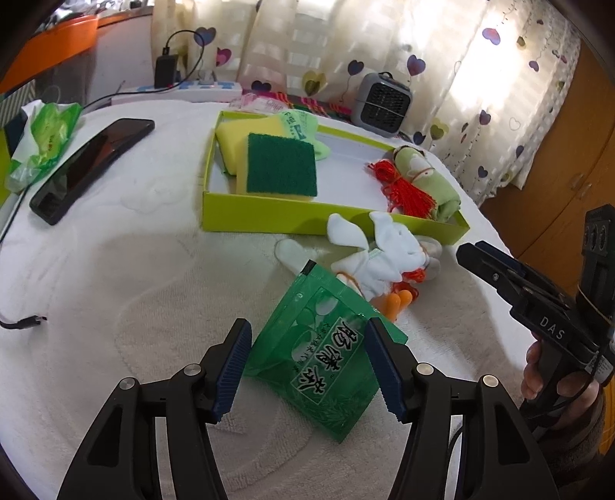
real distance pixel [398, 362] to pixel [179, 386]: 8 centimetres
pixel [273, 236] observed depth: 17 centimetres
lens-to-pixel [377, 209] distance: 23 centimetres
pixel [247, 203] range from camera: 14 centimetres
farther from camera (pixel [288, 209] vs pixel [398, 362]): pixel [288, 209]
pixel [131, 154]-pixel [179, 386] closer to camera: pixel [179, 386]
